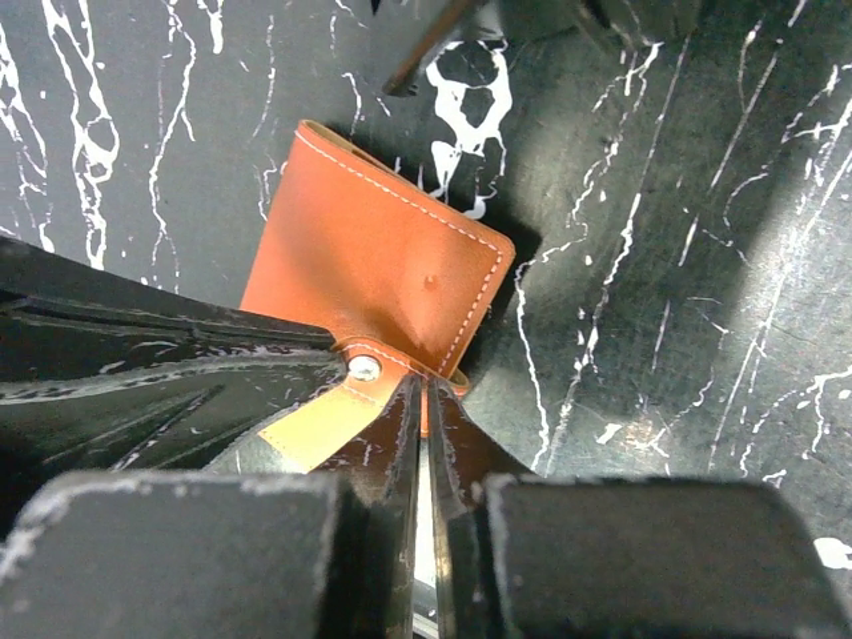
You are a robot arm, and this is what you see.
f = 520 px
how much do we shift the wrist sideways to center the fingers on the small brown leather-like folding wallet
It's 0.7 inches to the left.

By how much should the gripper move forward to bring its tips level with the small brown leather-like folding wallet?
Still 1.2 inches.

